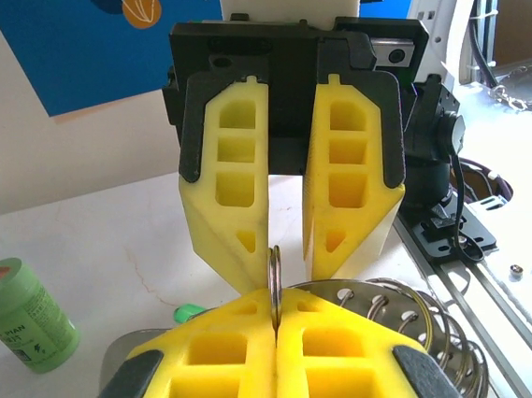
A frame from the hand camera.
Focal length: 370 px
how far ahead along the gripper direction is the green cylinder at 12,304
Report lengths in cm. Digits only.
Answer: 16.0
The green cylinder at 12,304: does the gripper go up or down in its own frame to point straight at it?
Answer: down
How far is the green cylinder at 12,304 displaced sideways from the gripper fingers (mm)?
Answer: left by 224
